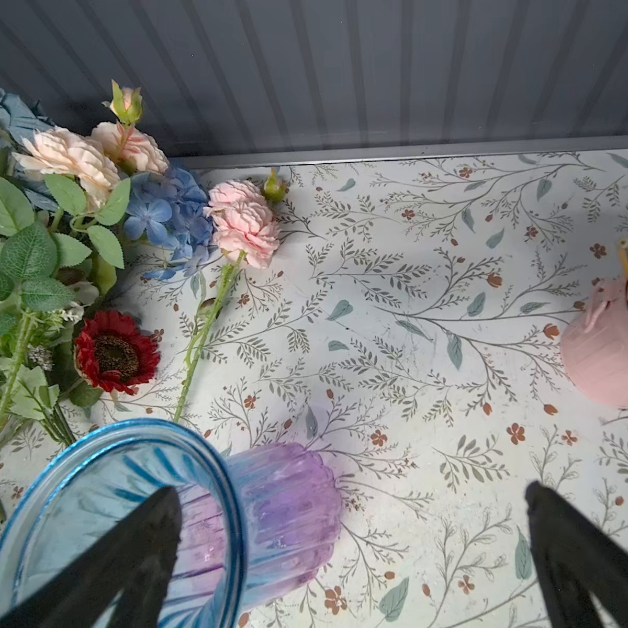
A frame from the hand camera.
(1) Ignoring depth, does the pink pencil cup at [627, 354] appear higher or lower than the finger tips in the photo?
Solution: higher
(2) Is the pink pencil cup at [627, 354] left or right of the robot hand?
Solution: right
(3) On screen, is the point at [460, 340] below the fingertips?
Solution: no
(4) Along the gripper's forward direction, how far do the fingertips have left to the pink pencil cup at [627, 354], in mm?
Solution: 150
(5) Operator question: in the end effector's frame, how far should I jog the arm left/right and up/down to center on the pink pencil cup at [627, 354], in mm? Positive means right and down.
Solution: (200, 57)
